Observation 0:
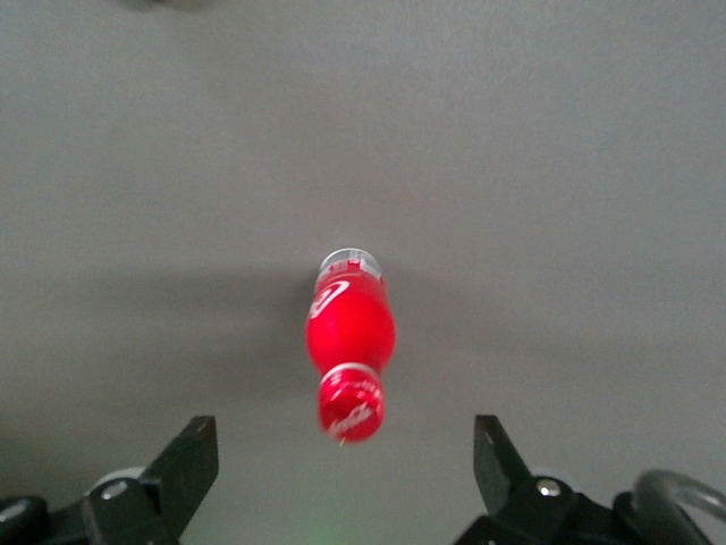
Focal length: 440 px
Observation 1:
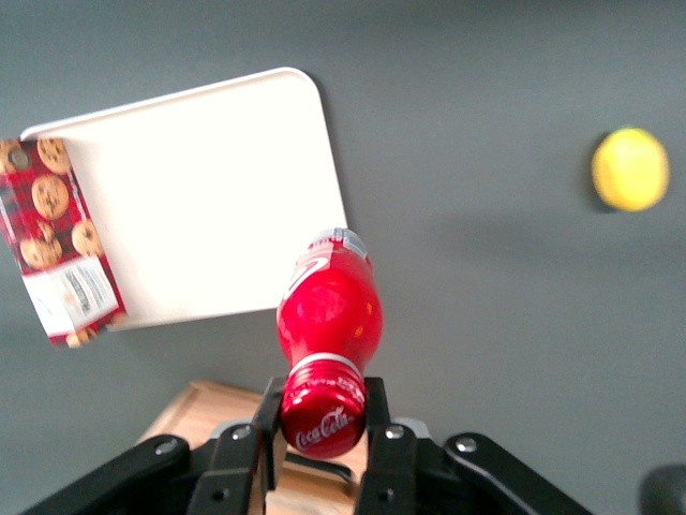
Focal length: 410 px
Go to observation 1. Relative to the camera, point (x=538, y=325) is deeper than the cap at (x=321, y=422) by 0.357m.
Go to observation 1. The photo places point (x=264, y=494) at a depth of 0.115m.
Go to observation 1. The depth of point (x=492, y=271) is 0.471m.
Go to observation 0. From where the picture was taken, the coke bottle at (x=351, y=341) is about 0.197m away.
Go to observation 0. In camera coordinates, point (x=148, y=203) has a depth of 0.319m.
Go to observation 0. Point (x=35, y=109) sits 0.296m from the camera.
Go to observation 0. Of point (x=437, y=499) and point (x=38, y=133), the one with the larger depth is point (x=437, y=499).
